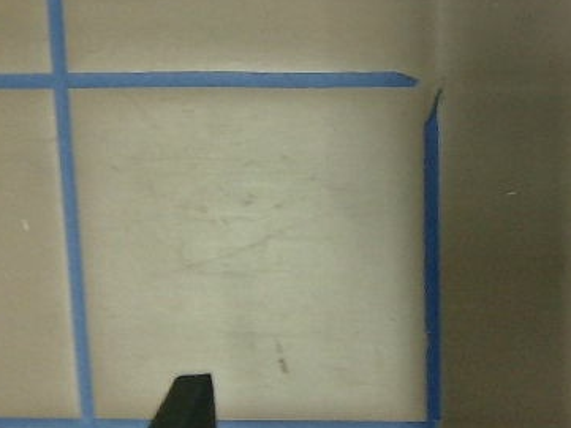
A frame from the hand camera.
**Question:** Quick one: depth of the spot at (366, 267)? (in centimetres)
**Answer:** Approx. 48.8 cm.

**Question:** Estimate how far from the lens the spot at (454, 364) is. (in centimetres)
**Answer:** Approx. 49.3 cm.

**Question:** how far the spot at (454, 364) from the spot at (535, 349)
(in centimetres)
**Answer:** Approx. 5.5 cm.

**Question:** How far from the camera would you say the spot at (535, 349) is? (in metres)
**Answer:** Approx. 0.484 m.

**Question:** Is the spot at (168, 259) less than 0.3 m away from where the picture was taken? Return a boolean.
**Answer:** False

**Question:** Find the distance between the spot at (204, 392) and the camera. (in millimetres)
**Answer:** Approx. 141 mm.

